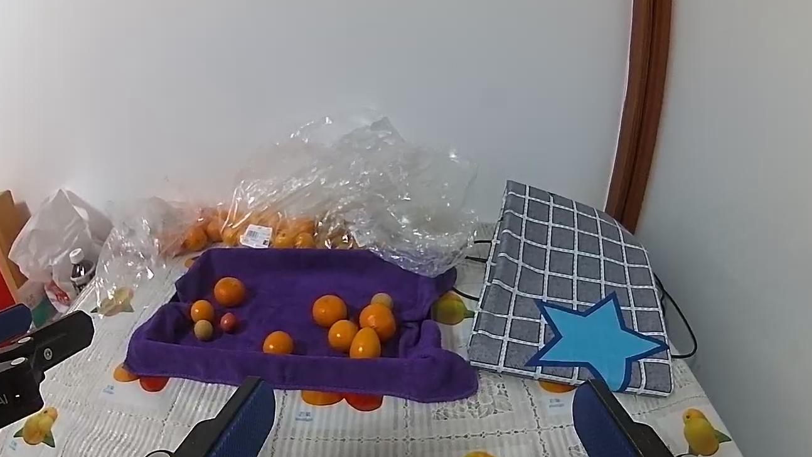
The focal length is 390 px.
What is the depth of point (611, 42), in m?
0.539
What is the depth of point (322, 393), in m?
0.366
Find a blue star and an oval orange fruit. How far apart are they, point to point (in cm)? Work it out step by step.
Blue star: pixel (592, 338), depth: about 40.8 cm
Oval orange fruit: pixel (376, 316), depth: about 40.9 cm
Gap in the image plane: about 24.4 cm
Depth gap = 40.9 - 40.8 = 0.1 cm
Distance = sqrt(gap in the image plane^2 + depth gap^2) = sqrt(24.4^2 + 0.1^2) = 24.4 cm
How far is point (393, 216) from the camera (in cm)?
54.8
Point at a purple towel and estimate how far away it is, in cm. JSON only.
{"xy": [285, 281], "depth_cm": 51.2}
